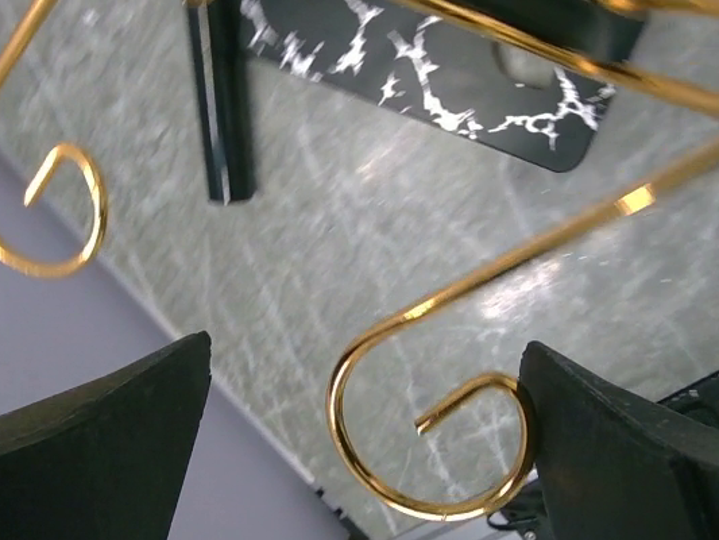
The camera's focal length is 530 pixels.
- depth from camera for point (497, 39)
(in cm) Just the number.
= 33.9
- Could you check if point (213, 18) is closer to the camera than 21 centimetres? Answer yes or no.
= no
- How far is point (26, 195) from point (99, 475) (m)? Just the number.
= 0.540
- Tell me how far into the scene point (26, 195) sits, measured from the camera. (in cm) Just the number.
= 53.8
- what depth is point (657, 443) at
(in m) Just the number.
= 0.073
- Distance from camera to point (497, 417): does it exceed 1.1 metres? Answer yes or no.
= no
